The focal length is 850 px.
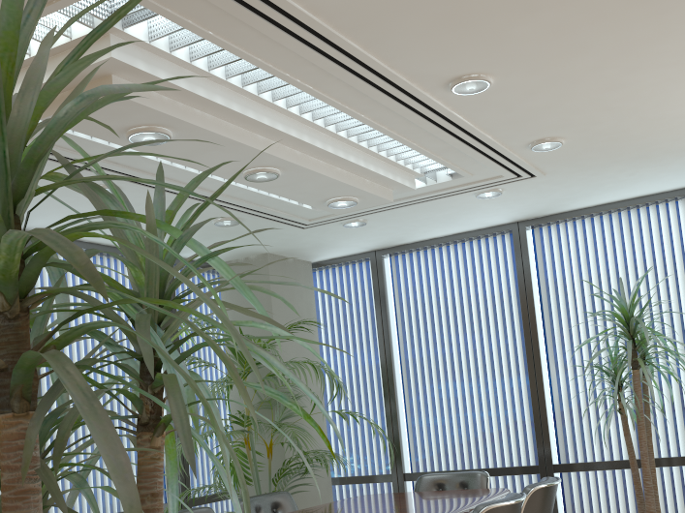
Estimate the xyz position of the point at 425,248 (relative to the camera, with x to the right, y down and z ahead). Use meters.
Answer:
(0.83, -0.08, 8.51)

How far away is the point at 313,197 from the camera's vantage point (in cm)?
579

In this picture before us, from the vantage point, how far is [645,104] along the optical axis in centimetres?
510

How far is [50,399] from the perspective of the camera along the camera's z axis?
1.07m

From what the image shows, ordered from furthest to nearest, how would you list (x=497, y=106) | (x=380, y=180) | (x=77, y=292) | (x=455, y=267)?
(x=455, y=267), (x=380, y=180), (x=497, y=106), (x=77, y=292)

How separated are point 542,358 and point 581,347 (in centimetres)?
37

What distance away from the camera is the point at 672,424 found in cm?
713

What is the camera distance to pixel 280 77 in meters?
4.24

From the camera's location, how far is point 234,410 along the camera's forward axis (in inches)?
328

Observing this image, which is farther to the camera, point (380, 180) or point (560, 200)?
point (560, 200)

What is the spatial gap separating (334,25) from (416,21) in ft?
1.16

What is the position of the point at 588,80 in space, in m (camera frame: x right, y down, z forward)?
(1.32, -0.94, 4.66)

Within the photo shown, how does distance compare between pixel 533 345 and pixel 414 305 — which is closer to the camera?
pixel 533 345

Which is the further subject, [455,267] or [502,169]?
[455,267]

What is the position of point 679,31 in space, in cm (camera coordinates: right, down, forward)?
(160, -106, 413)

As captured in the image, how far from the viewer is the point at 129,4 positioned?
44.6 inches

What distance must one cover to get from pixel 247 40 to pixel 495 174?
2.94 m

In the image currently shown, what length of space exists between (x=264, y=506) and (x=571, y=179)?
3444mm

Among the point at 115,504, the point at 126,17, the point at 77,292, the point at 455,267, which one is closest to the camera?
the point at 77,292

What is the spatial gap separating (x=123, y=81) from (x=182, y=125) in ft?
1.45

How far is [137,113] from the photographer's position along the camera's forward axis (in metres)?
4.06

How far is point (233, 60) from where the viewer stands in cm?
406

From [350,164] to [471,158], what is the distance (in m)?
0.95
